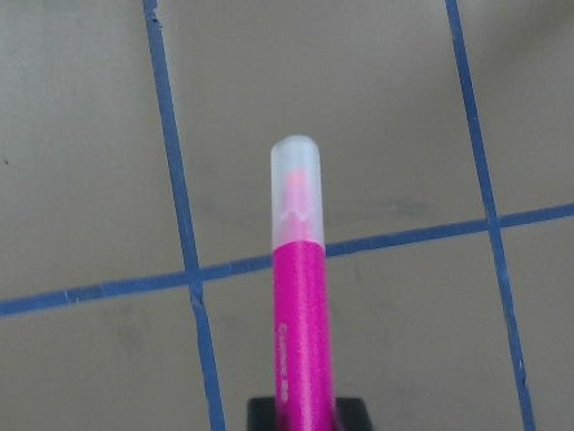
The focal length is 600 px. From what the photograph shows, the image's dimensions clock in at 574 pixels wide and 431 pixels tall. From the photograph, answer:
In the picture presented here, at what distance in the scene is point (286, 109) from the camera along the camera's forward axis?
44.5 cm

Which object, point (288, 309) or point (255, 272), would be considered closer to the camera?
point (288, 309)

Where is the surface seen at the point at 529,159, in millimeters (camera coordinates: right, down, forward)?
(196, -45, 496)

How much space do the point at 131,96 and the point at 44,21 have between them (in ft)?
0.250

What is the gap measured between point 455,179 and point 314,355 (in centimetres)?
35.4

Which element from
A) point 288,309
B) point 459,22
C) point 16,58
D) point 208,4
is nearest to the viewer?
point 288,309

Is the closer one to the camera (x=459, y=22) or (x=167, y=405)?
(x=167, y=405)

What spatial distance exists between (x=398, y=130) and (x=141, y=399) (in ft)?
0.893

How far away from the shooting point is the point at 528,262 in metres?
0.487

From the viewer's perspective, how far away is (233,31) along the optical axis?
1.444 feet

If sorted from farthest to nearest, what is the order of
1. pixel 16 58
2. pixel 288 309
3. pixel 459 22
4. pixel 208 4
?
pixel 459 22 > pixel 208 4 > pixel 16 58 > pixel 288 309

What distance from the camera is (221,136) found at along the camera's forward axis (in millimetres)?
430

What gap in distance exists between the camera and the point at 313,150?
0.613 ft

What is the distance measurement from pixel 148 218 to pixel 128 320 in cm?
7.1

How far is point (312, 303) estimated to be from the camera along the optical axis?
0.524 ft

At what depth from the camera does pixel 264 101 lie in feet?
1.448

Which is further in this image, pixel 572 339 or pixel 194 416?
pixel 572 339

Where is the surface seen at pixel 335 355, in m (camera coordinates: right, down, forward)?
(0.035, 0.101, 0.438)

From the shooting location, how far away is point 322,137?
1.479ft

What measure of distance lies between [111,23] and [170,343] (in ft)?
0.741

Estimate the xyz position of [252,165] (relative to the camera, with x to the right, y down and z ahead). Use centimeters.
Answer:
(-2.5, -3.6, 43.5)

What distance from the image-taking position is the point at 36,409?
38.2cm

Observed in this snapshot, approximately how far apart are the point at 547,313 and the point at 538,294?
0.017 meters
